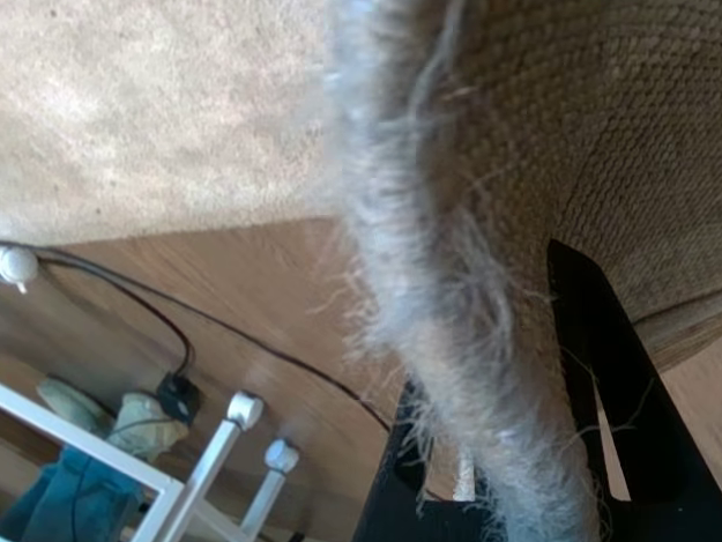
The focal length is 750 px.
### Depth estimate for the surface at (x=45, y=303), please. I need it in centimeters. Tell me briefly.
Looks like 107 cm.

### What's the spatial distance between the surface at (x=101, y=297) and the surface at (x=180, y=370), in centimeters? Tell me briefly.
approx 16 cm

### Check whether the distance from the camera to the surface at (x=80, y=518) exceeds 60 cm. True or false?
true

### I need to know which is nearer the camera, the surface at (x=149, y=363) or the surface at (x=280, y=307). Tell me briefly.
Going with the surface at (x=280, y=307).

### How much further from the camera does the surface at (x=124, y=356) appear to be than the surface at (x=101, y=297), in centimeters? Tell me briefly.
by 17 cm

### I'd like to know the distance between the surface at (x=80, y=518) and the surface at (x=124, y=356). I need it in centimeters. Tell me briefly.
30 cm or so.

